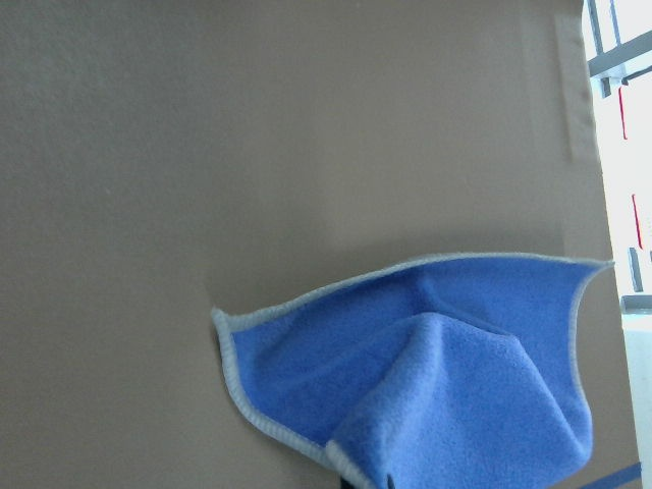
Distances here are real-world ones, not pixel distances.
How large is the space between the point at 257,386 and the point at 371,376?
0.193 ft

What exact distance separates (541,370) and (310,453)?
16.3 cm

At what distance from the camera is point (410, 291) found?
0.272 meters

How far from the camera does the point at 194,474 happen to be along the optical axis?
21.7cm

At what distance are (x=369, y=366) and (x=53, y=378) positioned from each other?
5.73 inches

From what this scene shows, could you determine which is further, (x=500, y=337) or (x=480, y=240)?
(x=480, y=240)

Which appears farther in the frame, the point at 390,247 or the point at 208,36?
the point at 390,247

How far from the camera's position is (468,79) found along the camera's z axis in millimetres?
314

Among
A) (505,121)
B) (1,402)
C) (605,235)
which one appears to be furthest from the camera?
(605,235)

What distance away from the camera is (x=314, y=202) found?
0.841 ft

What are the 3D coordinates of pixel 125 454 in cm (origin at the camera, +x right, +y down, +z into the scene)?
(-8.8, 9.3, 20.5)

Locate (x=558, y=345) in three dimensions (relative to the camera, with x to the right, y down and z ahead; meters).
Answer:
(0.154, 0.069, 0.313)

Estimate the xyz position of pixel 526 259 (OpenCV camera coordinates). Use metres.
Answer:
(0.130, 0.011, 0.309)

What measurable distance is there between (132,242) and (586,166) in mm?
323

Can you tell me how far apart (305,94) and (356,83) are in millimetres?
35

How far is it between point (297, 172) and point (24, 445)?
173 mm

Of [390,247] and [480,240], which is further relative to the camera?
[480,240]

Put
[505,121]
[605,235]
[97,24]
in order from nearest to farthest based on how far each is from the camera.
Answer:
[97,24], [505,121], [605,235]

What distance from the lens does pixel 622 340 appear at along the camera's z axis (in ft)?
1.157

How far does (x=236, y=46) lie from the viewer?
24.6cm

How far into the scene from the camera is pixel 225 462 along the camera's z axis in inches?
8.78

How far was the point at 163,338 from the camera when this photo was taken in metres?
0.217

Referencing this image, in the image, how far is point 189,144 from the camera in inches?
9.08
